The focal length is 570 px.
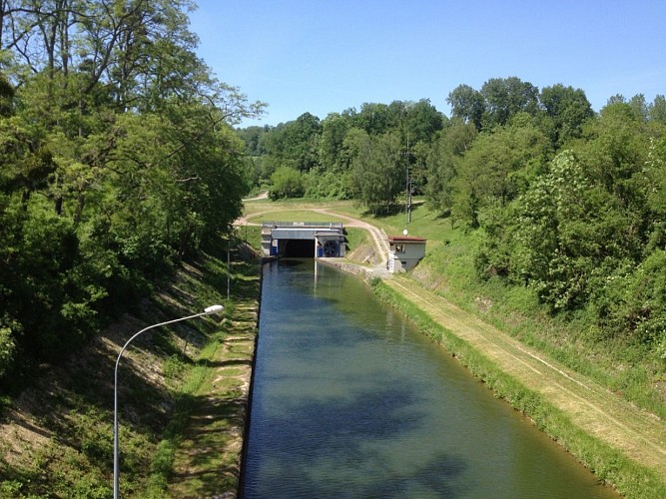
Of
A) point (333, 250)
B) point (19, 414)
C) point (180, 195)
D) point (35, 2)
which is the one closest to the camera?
point (19, 414)

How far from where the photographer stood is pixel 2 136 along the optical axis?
55.8 ft

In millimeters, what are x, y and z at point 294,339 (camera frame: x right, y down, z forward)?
(-2436, 5654, 35594)

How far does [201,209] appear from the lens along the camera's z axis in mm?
44156

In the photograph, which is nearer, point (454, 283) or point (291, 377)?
point (291, 377)

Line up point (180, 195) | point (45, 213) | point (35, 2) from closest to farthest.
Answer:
point (45, 213)
point (35, 2)
point (180, 195)

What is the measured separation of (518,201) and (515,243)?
3306mm

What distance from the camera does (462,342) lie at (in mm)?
32062

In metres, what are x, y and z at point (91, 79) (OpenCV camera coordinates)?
(-10.55, -7.43, 24.84)

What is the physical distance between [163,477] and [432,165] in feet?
207

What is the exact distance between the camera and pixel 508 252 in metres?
38.8

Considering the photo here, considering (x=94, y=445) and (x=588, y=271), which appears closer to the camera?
(x=94, y=445)

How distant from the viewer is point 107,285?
25.4m

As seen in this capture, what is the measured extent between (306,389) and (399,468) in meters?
8.07

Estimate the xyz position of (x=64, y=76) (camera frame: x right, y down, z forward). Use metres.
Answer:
(-11.12, -7.17, 23.55)

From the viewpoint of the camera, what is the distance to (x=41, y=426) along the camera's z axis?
1594 centimetres

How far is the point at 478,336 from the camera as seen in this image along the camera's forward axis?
3306 cm

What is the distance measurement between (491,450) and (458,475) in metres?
2.65

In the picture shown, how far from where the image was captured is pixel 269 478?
61.0 feet

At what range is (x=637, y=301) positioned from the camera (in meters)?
25.1

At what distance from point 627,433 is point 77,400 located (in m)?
18.7

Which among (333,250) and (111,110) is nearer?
(111,110)

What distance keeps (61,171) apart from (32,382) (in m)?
7.94
